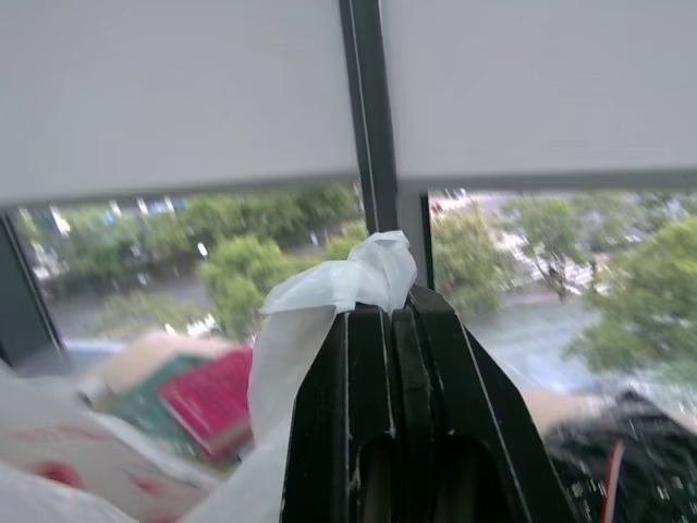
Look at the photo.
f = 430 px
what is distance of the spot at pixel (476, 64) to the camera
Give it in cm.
Looking through the camera, the spot at pixel (476, 64) is about 59.6 cm away.
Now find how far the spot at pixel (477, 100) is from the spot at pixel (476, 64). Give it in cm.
The estimated distance from the spot at pixel (477, 100) to the spot at pixel (476, 64) is 4.8 cm.
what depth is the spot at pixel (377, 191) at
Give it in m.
The spot at pixel (377, 191) is at a depth of 0.696 m.
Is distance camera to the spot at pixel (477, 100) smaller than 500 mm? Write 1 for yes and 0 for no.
0
